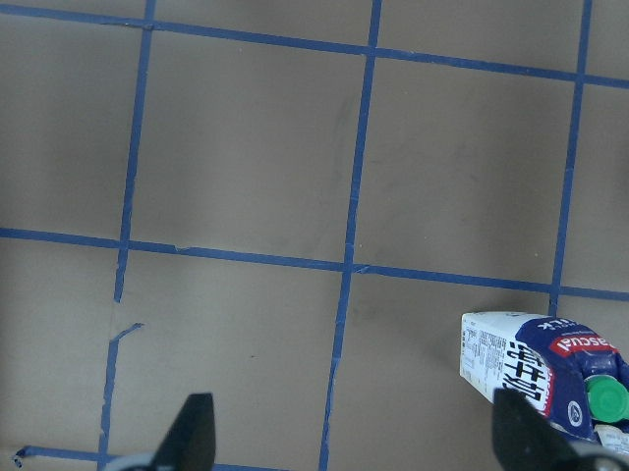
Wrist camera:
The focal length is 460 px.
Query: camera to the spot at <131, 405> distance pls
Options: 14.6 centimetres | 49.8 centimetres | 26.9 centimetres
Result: 49.8 centimetres
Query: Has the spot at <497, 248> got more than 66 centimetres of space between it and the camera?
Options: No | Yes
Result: No
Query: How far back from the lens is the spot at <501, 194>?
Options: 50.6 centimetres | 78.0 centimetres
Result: 50.6 centimetres
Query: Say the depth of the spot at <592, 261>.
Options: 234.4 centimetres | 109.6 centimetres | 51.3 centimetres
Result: 51.3 centimetres
